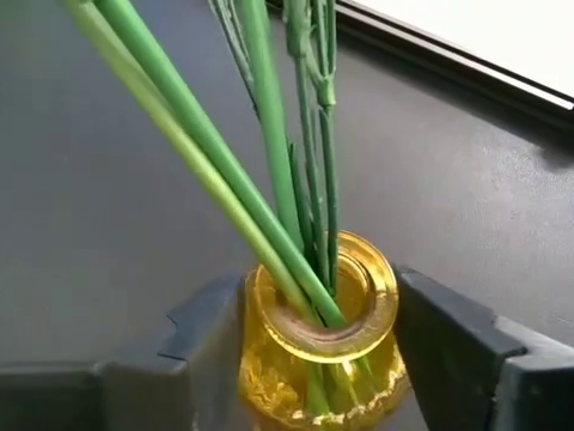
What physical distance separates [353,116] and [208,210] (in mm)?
118

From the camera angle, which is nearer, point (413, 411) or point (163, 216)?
point (413, 411)

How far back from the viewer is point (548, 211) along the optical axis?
0.227m

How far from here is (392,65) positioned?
0.968ft

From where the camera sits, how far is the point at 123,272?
203 mm

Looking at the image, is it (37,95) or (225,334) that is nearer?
(225,334)

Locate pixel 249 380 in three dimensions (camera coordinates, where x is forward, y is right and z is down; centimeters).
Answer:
(10.2, -1.0, 4.3)

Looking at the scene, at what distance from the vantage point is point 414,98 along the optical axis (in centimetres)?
27.6

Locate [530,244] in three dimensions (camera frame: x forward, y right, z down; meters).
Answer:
(0.215, 0.136, 0.016)

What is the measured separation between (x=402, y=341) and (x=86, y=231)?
18.4cm

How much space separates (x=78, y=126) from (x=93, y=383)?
0.850 feet

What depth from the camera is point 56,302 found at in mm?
194

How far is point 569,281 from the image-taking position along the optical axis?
0.669ft

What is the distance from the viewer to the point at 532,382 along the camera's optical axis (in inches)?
2.10

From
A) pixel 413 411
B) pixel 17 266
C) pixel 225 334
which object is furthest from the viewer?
pixel 17 266

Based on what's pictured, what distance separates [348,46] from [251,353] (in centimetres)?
27.1

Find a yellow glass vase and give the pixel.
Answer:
(319, 347)

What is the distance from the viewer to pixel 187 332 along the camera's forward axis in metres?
0.068
